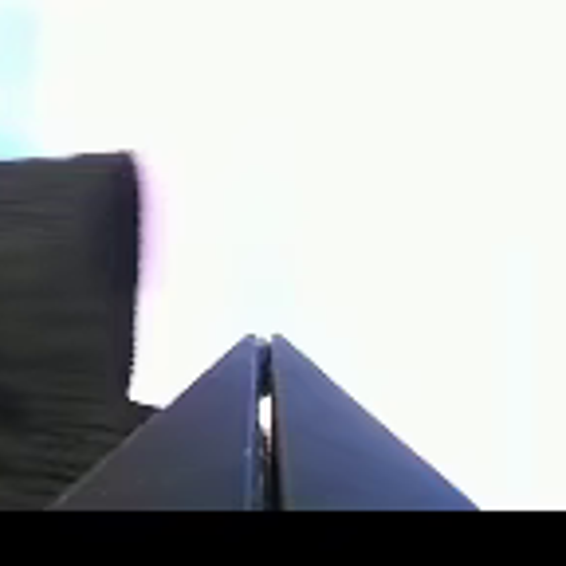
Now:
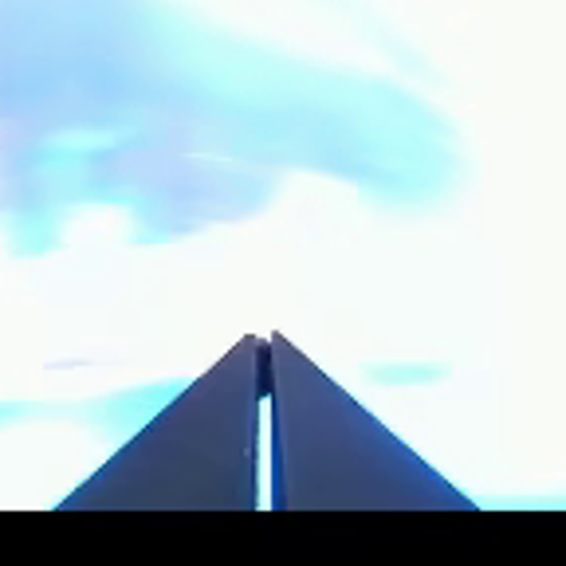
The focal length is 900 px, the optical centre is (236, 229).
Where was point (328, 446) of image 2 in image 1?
on the gripper
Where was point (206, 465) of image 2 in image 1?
on the gripper
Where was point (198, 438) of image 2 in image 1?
on the gripper
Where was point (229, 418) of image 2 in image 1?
on the gripper
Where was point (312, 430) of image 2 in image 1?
on the gripper
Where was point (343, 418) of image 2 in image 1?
on the gripper
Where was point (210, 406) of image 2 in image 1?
on the gripper
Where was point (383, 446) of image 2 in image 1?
on the gripper
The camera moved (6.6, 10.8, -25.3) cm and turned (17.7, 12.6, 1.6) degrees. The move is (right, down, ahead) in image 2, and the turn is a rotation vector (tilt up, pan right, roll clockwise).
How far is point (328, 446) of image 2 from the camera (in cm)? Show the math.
In image 1: it moves with the camera, so can't triangulate
Depth by eye: about 11.8 cm
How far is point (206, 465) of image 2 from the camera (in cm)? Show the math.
In image 1: it moves with the camera, so can't triangulate
Depth by eye: about 11.3 cm
